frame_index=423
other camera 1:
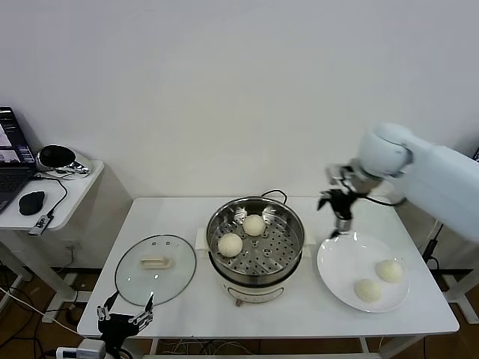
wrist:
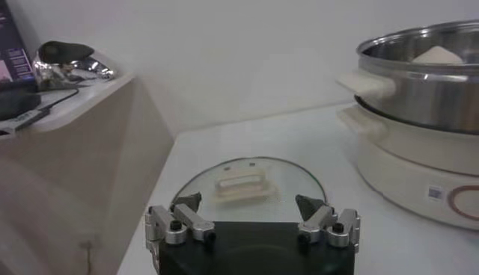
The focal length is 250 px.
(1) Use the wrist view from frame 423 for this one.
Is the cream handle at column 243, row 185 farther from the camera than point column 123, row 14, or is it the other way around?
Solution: point column 123, row 14
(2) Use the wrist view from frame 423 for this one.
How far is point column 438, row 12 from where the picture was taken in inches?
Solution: 24.3 inches
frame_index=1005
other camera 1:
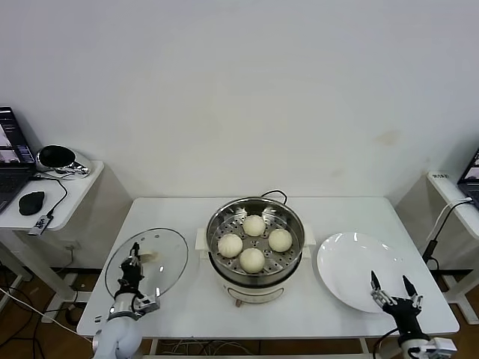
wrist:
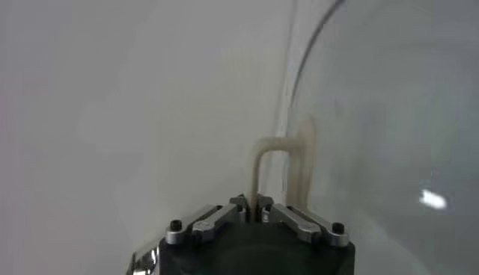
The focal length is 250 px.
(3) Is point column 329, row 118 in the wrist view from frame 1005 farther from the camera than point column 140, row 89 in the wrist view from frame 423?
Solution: no
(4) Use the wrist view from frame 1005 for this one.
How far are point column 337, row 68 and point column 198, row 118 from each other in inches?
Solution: 13.0 inches
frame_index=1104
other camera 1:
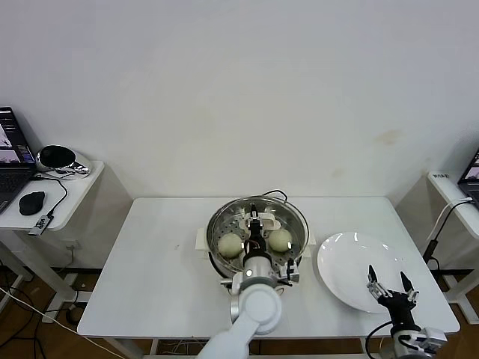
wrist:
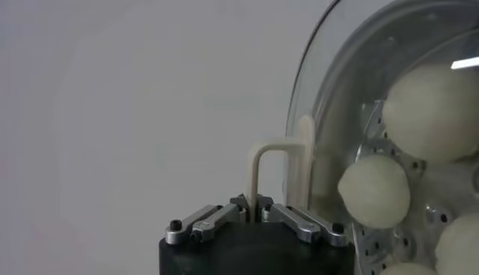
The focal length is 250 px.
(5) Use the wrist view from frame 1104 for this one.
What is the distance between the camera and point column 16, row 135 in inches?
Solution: 20.6 inches
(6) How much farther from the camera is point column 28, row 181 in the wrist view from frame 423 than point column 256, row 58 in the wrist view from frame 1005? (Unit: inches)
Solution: 13.8 inches
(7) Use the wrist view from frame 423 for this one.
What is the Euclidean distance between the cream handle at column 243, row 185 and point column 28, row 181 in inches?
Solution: 34.4 inches
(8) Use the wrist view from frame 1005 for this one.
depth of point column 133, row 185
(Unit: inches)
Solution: 22.5 inches
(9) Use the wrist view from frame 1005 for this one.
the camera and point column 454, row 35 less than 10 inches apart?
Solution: yes
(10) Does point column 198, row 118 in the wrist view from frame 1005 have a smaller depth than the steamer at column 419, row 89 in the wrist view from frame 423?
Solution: no
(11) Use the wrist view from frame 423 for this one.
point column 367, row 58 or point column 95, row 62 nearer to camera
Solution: point column 367, row 58
